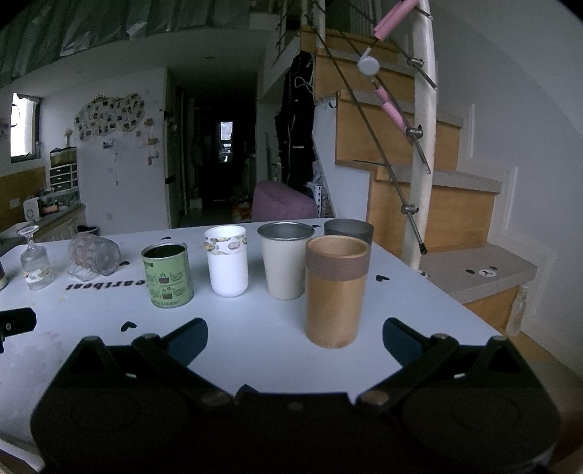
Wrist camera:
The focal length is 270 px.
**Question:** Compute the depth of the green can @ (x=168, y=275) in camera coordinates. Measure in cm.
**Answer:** ~34 cm

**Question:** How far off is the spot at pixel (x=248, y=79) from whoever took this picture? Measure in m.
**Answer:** ~2.87 m

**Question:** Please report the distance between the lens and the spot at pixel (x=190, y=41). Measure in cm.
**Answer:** ~157 cm

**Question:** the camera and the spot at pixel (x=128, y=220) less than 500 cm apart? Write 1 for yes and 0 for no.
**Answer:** 1

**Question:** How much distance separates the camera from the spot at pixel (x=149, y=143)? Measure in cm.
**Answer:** ~233 cm

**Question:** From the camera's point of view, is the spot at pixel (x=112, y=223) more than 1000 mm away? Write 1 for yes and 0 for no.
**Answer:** 1

